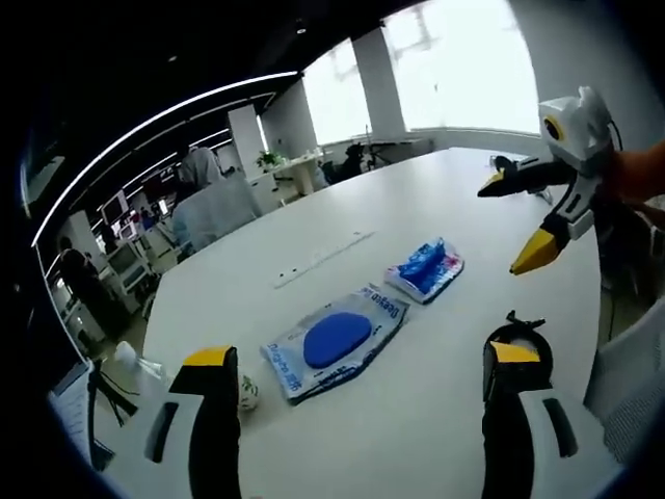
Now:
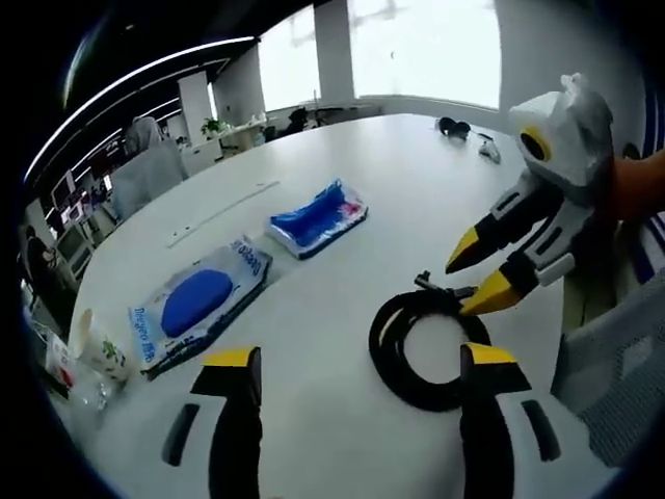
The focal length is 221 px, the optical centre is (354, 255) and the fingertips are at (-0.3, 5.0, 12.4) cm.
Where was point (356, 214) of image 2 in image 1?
[456, 267]
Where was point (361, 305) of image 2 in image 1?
[474, 340]
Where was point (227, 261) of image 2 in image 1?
[361, 306]
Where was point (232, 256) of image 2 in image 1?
[366, 302]
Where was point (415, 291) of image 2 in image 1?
[506, 325]
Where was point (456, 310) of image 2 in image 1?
[532, 336]
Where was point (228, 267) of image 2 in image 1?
[364, 311]
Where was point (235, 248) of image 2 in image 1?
[367, 296]
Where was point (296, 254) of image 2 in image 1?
[420, 300]
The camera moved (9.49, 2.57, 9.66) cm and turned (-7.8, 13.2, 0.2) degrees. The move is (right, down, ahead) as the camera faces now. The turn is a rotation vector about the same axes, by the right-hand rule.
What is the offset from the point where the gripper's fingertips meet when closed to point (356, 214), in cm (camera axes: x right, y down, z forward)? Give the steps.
Match in image 1: (456, 267)
Lens distortion: too large to triangulate
Depth ≈ 31.7 cm
Right of the camera ≈ 0.4 cm
Down from the camera ≈ -6.0 cm
Offset = (right, down, depth) - fingertips = (0.4, -6.0, 31.7) - (-0.3, 5.0, 12.4) = (0.7, -11.0, 19.3) cm
Would closing now pinch that exact spot? no
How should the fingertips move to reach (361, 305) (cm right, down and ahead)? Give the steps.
Match in image 1: (474, 340)
Lens distortion: too large to triangulate
Depth ≈ 20.8 cm
Right of the camera = (x - centre x) · depth / focal length = (361 - 354) · 20.8 / 221 = 0.7 cm
Down from the camera = (y - centre y) · depth / focal length = (305 - 255) · 20.8 / 221 = 4.7 cm
Offset = (right, down, depth) - fingertips = (0.7, 4.7, 20.8) - (-0.3, 5.0, 12.4) = (1.0, -0.3, 8.4) cm
Would closing now pinch that exact spot? no
